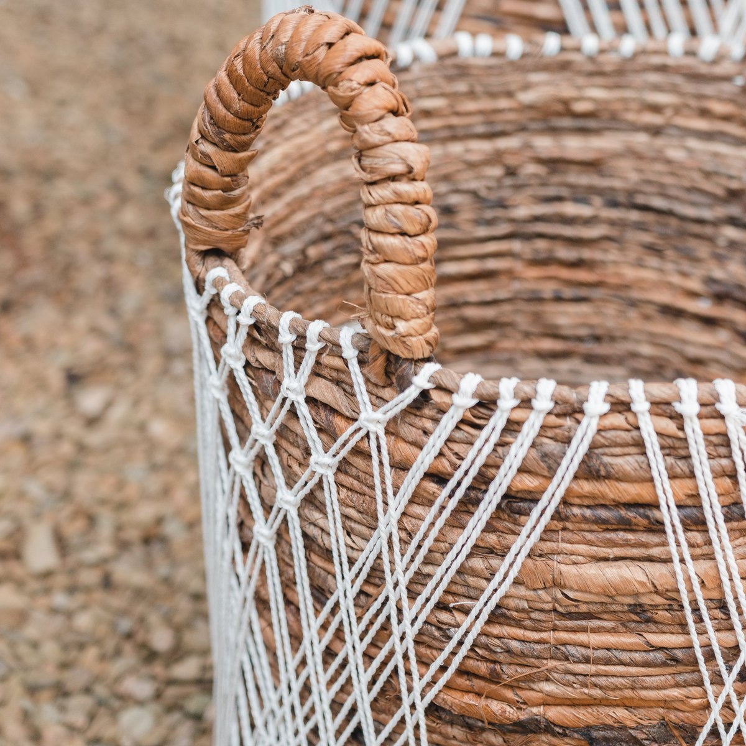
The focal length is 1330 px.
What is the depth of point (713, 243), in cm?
81.5
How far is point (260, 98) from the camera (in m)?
0.497
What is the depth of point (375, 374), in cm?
49.1
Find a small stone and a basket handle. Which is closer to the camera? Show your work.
Small stone: pixel (40, 548), depth ~ 81.4 cm
Basket handle: pixel (373, 161), depth ~ 47.3 cm
Comparison: 47.3 < 81.4
Closer to the camera: basket handle
